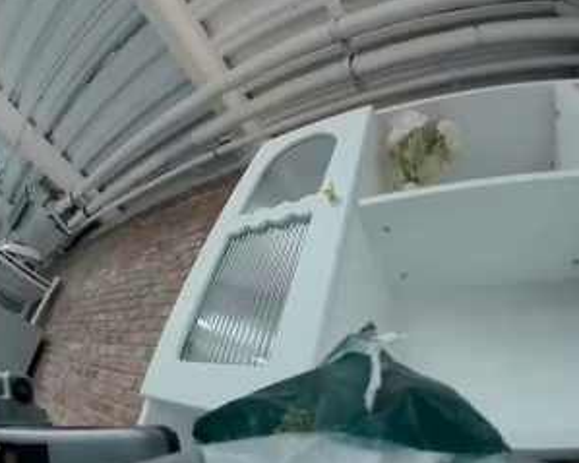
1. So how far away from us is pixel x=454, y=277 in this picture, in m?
0.498 m
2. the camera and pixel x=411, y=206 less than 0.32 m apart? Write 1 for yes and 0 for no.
0
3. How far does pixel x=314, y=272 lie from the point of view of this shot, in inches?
14.7 in
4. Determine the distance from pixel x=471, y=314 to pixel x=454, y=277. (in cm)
7.9 cm
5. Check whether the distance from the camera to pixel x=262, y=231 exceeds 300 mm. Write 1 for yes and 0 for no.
1
